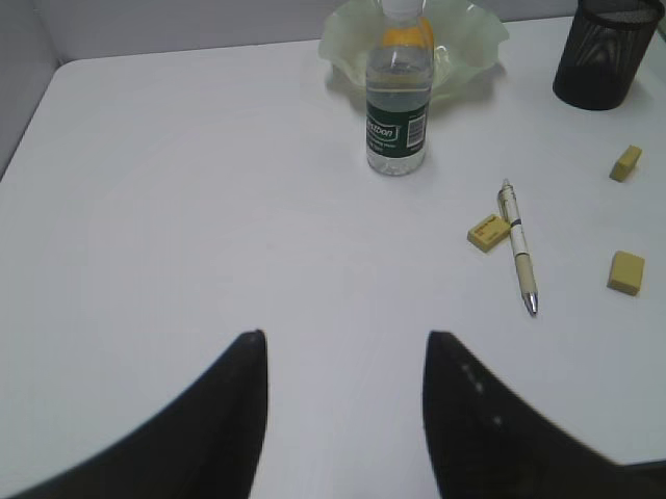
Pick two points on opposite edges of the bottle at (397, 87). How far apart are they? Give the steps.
Physical span ~ 5.5 cm
Endpoints: (366, 87), (430, 87)
Span in pixels = 430 - 366 = 64 px
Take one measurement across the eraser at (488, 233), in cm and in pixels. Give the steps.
Physical span ~ 2.2 cm
Endpoints: (480, 222), (496, 243)
Span in pixels = sqrt((496 - 480)**2 + (243 - 222)**2) = 26 px
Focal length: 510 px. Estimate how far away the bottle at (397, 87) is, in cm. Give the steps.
Depth = focal length * physical span / span in pixels = 510 * 5.5 / 64 = 43.8 cm
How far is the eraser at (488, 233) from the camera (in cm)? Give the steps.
Depth = focal length * physical span / span in pixels = 510 * 2.2 / 26 = 43.2 cm
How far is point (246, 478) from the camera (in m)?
0.100
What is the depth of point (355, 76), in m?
0.589
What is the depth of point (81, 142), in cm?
56.3
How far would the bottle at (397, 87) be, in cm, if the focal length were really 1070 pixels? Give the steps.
Depth = focal length * physical span / span in pixels = 1070 * 5.5 / 64 = 92.0 cm
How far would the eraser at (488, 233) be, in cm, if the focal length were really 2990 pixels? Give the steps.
Depth = focal length * physical span / span in pixels = 2990 * 2.2 / 26 = 253.0 cm
